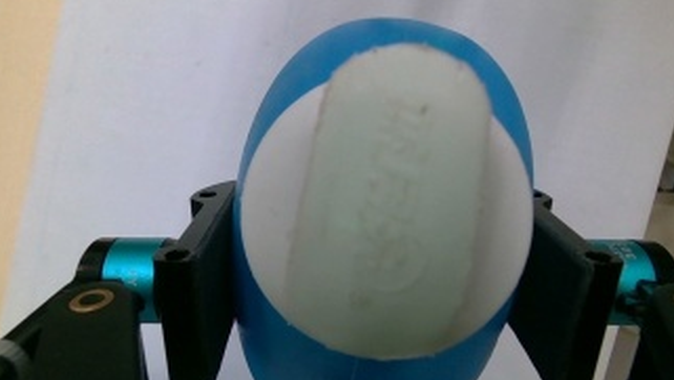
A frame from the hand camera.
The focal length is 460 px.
Operator: Of pixel (202, 177) and pixel (553, 353), which is a longer way from the camera?
Robot: pixel (202, 177)
Operator: Please verify whether the lens is less than 1 in from pixel (343, 269).
Robot: no
Operator: How far back from the lens is pixel (551, 74)? Give it in inches. Just the number.
Robot: 13.7
Operator: Can you tell me whether pixel (227, 97) or pixel (175, 357) is closer to the camera?
Robot: pixel (175, 357)
